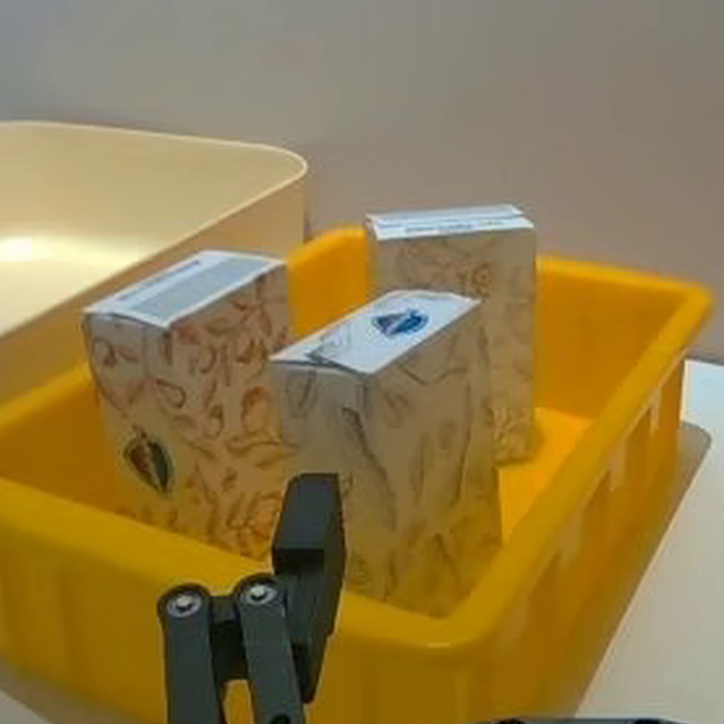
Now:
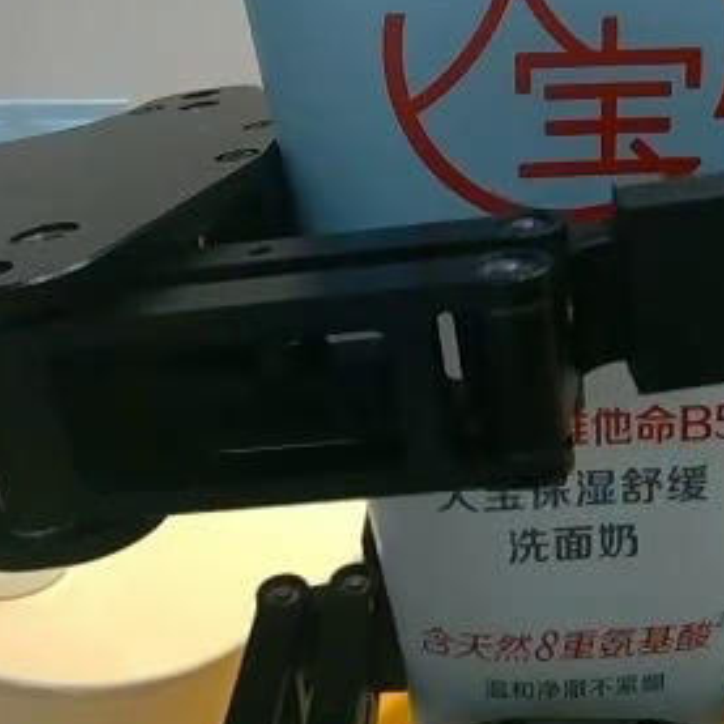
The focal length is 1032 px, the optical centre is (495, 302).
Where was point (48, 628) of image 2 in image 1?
out of view
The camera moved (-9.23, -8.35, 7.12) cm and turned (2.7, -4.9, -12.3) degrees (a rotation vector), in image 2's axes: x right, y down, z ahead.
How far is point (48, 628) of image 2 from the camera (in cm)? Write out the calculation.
In image 1: out of view, so can't triangulate
Estimated depth ≈ 36.4 cm
